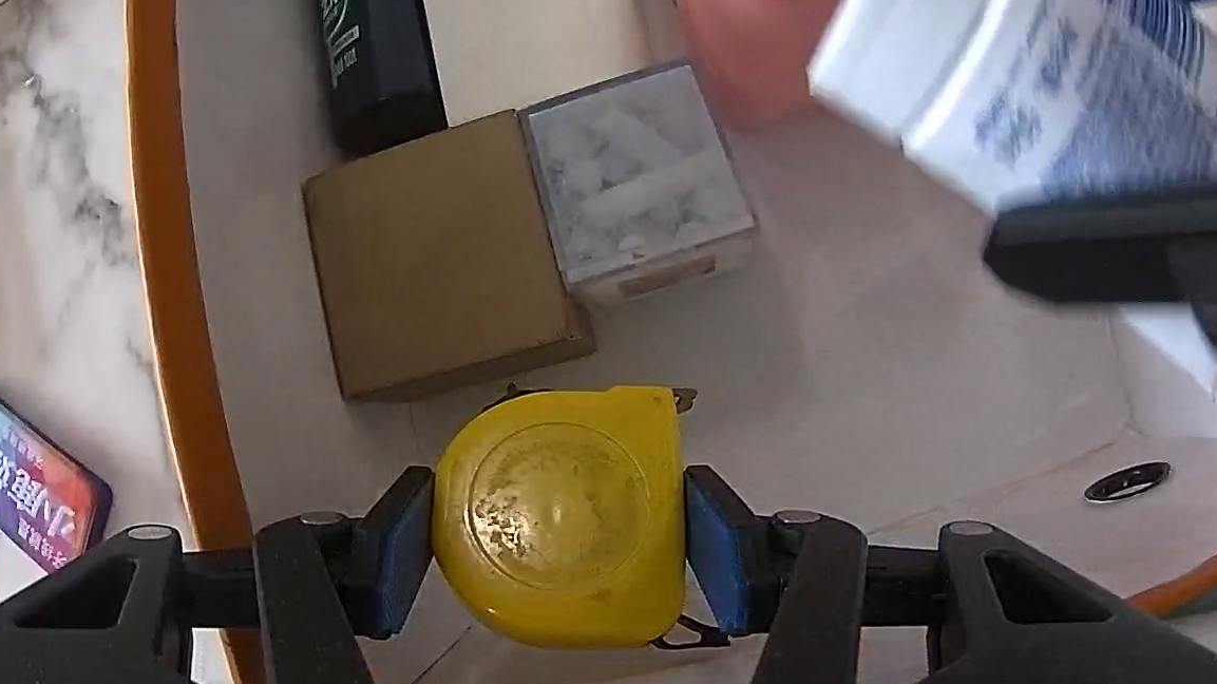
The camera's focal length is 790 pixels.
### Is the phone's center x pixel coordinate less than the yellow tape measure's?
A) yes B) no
A

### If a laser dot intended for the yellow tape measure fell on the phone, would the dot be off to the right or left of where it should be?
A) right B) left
B

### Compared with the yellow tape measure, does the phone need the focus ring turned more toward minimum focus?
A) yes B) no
B

